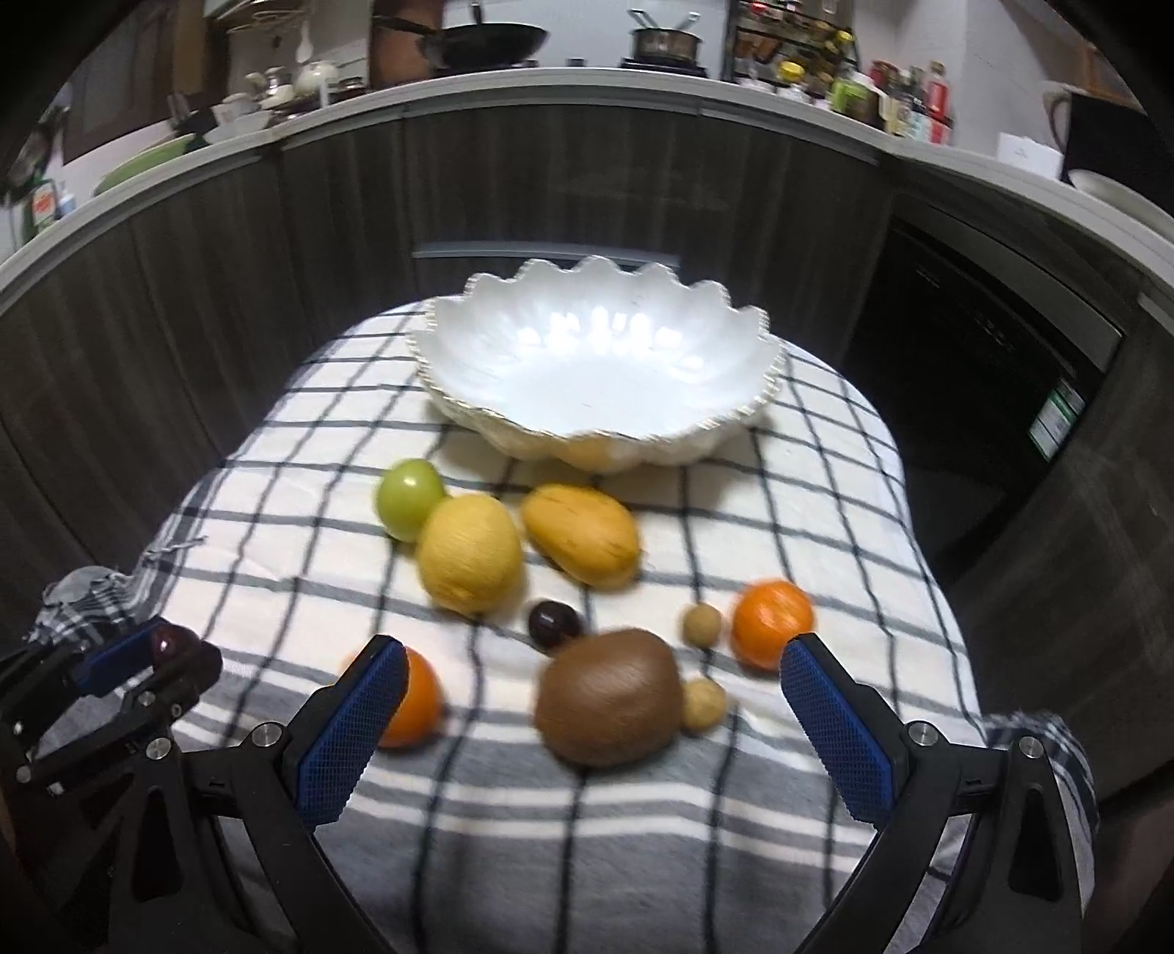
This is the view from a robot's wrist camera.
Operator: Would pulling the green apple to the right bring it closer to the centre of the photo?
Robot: Yes.
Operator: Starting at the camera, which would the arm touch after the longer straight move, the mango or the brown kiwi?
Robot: The mango.
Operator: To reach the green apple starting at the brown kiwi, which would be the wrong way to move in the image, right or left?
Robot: Right.
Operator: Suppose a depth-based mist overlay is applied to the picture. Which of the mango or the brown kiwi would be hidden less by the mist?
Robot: The brown kiwi.
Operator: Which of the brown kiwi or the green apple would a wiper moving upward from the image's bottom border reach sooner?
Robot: The brown kiwi.
